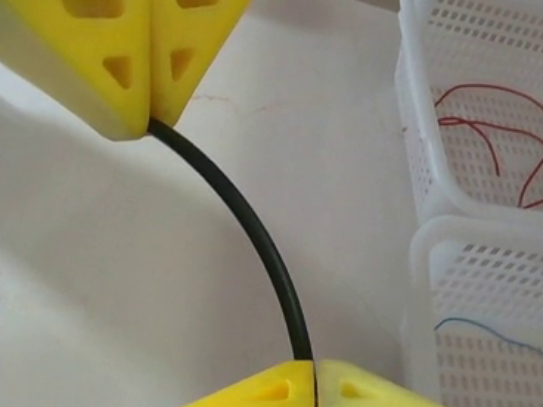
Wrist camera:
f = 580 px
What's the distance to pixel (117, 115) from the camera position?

10.4 centimetres

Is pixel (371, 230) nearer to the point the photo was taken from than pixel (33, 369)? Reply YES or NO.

NO

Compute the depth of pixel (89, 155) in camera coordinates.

46.6 centimetres

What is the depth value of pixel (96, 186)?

45.5 centimetres

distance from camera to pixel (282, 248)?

46.6 centimetres

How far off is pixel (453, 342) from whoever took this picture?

45.7 centimetres

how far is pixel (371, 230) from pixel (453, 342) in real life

11.3 centimetres

